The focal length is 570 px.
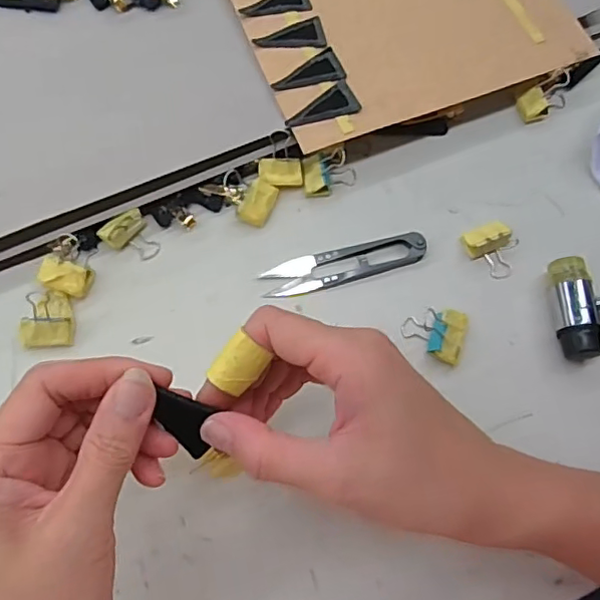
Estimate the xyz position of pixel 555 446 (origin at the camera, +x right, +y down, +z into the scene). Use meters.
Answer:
(0.145, 0.083, 0.323)

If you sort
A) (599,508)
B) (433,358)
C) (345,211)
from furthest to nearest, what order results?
(345,211), (433,358), (599,508)

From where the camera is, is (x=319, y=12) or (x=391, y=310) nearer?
(x=391, y=310)

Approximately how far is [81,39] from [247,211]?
0.166 meters

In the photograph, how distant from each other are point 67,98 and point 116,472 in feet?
0.859

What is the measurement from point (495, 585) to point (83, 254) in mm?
302

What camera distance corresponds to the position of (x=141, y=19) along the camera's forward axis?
15.27 inches

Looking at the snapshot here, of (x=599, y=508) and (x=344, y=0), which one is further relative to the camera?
(x=344, y=0)

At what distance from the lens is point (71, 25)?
1.267ft

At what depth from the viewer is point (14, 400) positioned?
0.216 metres

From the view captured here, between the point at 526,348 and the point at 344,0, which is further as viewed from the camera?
the point at 344,0

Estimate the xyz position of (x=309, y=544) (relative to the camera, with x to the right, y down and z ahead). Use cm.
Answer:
(0.5, 13.0, 30.4)

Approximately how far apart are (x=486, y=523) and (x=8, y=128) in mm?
349

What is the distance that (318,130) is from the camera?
36.0cm

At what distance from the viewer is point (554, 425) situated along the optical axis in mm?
326

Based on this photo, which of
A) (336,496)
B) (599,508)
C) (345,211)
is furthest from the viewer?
(345,211)

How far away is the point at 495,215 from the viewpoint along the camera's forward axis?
1.234 feet

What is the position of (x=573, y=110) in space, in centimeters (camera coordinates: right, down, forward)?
(19.0, -13.2, 39.6)

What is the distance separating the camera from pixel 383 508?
0.718 feet

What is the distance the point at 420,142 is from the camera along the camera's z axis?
393mm

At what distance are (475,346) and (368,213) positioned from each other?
0.108m

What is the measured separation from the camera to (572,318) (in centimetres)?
32.9

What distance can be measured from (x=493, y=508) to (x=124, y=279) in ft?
0.807
